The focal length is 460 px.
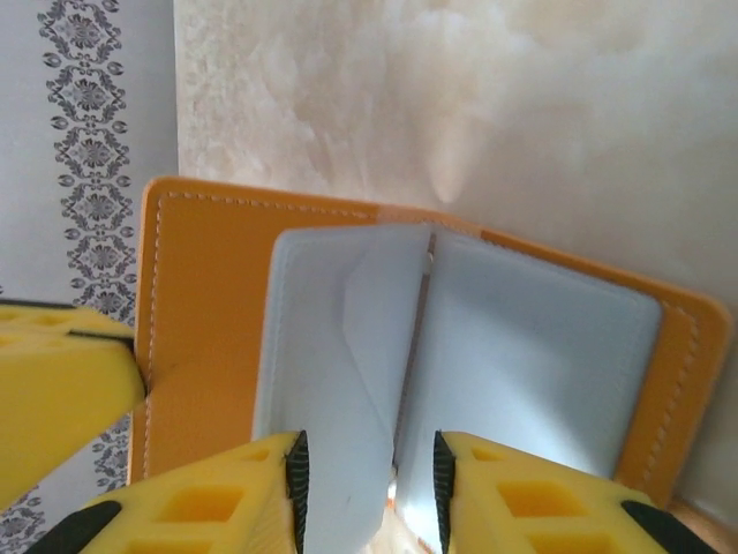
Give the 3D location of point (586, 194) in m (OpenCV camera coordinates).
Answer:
(0.047, -0.019, 0.097)

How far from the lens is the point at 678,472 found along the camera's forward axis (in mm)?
85

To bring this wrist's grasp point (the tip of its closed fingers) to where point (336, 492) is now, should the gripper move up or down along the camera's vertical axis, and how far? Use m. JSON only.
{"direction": "down", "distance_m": 0.021}

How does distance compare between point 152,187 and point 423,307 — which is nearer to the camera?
point 152,187

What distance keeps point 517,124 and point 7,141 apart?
0.54 meters

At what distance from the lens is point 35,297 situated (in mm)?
506

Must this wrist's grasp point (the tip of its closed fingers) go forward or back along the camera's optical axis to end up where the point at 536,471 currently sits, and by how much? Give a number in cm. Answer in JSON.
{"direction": "back", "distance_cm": 2.2}

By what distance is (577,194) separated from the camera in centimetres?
9.9

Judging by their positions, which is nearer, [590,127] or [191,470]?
[191,470]

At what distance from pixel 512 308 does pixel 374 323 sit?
0.03 m

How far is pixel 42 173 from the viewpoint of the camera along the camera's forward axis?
1.553ft

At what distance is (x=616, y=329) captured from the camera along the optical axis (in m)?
0.09

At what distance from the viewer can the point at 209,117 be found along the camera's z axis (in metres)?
0.34

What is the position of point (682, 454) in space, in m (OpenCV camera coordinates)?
(0.059, 0.032, 0.084)

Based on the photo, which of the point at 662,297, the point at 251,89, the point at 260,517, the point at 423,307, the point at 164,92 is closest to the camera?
the point at 260,517

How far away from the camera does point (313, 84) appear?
0.20 m

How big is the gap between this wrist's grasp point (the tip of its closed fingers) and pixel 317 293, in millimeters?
35

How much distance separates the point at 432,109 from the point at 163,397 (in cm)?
10.8

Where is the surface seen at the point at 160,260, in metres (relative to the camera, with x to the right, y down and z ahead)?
(-0.046, -0.005, 0.099)

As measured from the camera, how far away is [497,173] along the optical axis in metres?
0.12

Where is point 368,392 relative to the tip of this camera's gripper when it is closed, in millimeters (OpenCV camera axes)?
(-1, -6, 27)

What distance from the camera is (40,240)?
19.36 inches

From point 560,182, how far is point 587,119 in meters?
0.01

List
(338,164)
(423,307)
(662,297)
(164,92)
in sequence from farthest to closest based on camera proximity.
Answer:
(164,92), (338,164), (423,307), (662,297)

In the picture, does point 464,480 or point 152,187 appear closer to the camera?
point 464,480

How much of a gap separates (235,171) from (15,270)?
0.36 meters
